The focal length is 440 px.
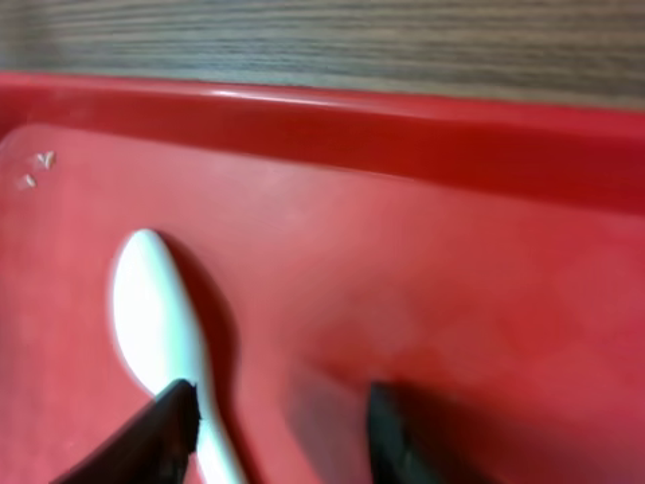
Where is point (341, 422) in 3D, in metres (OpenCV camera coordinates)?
(0.004, 0.043, 0.104)

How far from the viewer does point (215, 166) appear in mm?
115

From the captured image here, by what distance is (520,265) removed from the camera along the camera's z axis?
0.087 meters

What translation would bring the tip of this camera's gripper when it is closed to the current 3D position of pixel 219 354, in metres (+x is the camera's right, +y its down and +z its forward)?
(-0.019, -0.004, 0.024)

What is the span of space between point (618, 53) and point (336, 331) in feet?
0.251

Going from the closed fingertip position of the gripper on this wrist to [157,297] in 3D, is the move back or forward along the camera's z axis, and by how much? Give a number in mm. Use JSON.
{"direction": "forward", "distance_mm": 25}

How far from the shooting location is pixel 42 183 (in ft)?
0.479

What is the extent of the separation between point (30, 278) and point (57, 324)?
22 mm

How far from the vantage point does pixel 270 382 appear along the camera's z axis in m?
0.112

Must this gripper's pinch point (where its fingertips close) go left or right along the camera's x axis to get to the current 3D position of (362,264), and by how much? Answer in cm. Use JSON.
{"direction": "right", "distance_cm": 1.8}

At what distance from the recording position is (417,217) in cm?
9.4

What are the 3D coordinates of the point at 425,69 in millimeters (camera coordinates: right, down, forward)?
(22, -37, 95)

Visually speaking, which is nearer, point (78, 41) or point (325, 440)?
point (325, 440)

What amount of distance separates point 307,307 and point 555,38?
7.5cm

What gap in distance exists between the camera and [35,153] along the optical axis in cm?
14.7

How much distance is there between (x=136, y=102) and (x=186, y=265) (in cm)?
4.6

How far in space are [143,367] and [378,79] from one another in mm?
100

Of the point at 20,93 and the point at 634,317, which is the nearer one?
the point at 634,317

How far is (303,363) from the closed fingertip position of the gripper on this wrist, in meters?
0.014

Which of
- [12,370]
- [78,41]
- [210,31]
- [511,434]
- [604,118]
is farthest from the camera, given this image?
[12,370]

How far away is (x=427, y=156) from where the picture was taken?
8.7 centimetres

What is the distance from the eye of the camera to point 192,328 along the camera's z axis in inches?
4.66

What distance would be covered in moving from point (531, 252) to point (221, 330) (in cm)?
7.7

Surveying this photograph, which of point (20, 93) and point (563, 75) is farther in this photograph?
point (20, 93)

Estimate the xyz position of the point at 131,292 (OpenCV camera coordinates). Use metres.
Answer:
(-0.056, 0.015, 0.123)

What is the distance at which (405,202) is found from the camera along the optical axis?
0.313ft

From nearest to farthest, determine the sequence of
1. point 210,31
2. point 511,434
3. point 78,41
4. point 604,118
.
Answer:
1. point 604,118
2. point 511,434
3. point 210,31
4. point 78,41
